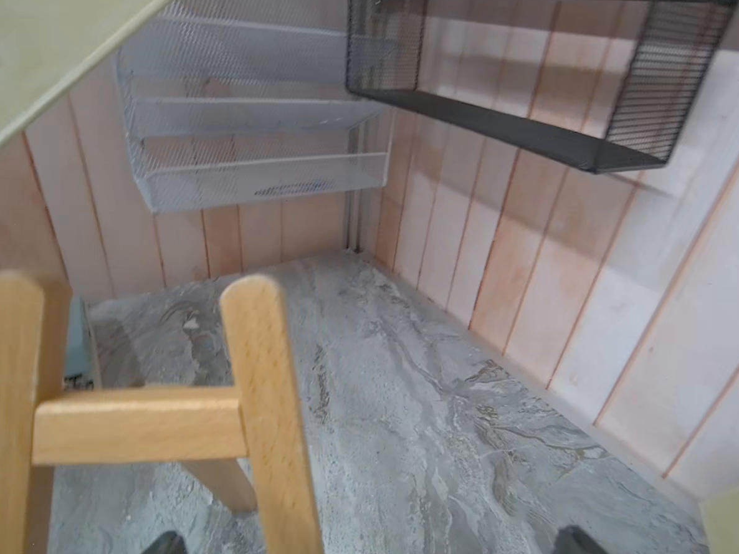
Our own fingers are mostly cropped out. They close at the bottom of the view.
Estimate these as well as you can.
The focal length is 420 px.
Input: What translation, sideways and vertical only, points the jaws at the easel leg @ (22,305)?
(a) left 10 centimeters, then down 4 centimeters (b) left 10 centimeters, then up 4 centimeters (c) right 10 centimeters, then down 4 centimeters (d) right 10 centimeters, then up 4 centimeters
Output: (b)
Input: Robot self-check: advance 1.9 centimeters in gripper direction; still short of the easel leg @ (22,305)?
(a) No (b) Yes
Output: (b)
